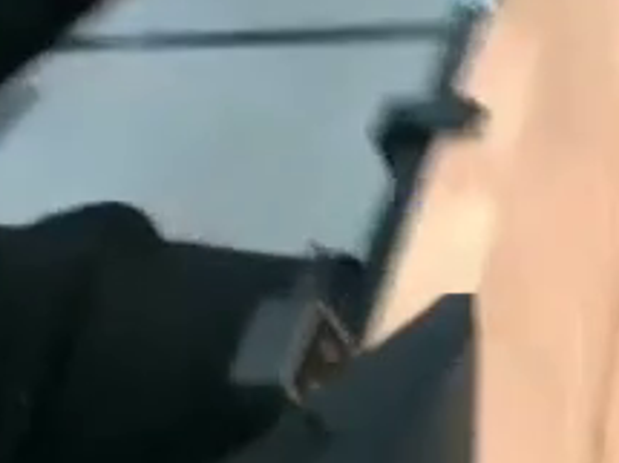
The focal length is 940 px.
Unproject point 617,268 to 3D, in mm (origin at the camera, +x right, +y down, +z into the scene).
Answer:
(142, 18, 419)

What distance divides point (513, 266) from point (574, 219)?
0.130 ft

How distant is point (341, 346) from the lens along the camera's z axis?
0.419 metres

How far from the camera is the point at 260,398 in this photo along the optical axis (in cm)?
38.4

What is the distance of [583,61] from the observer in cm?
53.0

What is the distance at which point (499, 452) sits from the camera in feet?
1.244

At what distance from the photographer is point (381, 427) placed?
0.241 ft

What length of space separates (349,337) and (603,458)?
12.4 centimetres

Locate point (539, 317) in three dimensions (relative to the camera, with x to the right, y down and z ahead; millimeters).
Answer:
(104, 40, 418)

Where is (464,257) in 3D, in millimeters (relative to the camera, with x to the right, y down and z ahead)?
(77, 13, 458)

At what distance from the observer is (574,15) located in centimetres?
56.5

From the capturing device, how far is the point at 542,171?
18.86 inches

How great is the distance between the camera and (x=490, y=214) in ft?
1.551

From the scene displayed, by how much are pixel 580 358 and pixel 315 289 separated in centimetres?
11.8

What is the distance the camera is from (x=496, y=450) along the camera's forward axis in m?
0.381
